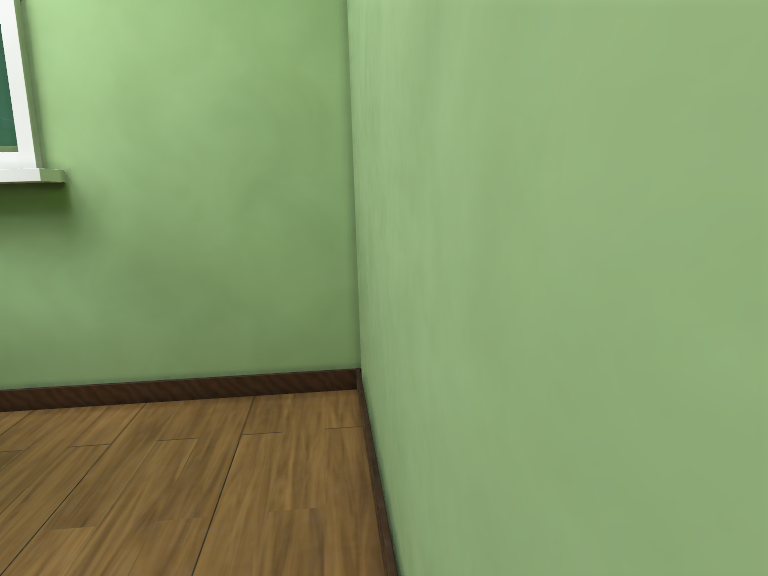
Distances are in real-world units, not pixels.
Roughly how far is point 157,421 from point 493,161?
5.986 ft

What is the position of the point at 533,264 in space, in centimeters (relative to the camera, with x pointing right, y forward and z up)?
(7.2, 26.7, 1.1)

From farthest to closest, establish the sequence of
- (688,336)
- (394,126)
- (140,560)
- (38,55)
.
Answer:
(38,55) → (140,560) → (394,126) → (688,336)

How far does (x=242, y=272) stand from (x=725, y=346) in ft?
6.440

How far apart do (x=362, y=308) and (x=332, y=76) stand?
811 millimetres

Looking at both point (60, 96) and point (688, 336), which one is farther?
point (60, 96)

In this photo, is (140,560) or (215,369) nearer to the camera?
(140,560)

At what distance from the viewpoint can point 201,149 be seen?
192.1 cm

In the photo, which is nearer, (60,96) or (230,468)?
(230,468)

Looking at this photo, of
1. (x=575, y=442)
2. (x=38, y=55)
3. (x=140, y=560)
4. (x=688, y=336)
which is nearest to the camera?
(x=688, y=336)

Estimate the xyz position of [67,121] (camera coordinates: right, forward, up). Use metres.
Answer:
(-1.060, 1.863, 0.558)

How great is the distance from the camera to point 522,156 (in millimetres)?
275

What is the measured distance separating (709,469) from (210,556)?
122.4cm

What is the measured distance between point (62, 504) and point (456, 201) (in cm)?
141.5

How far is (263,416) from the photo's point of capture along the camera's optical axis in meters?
1.881

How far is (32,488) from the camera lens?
1.458 metres

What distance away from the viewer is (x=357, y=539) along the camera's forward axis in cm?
120.5

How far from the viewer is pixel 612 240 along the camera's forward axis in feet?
0.628

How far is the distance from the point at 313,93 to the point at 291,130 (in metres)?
0.148

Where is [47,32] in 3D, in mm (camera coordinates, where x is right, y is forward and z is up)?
(-1095, 1812, 832)

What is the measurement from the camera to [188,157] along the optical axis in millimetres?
1921

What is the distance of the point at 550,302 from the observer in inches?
9.78

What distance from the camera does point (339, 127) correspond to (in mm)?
1954
